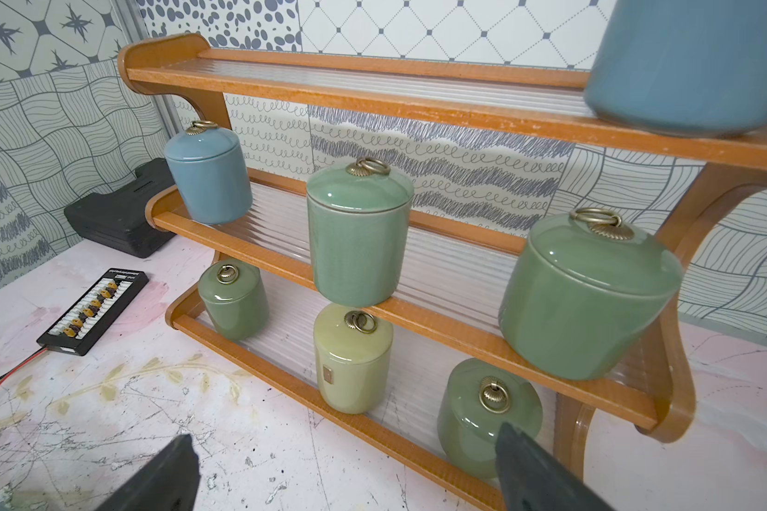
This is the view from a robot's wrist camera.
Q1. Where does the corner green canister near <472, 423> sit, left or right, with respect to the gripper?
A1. Right.

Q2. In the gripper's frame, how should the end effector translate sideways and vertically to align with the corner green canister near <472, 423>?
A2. Right 10.1 centimeters; down 12.6 centimeters.

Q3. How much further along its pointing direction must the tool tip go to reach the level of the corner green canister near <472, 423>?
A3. 11.1 centimeters.

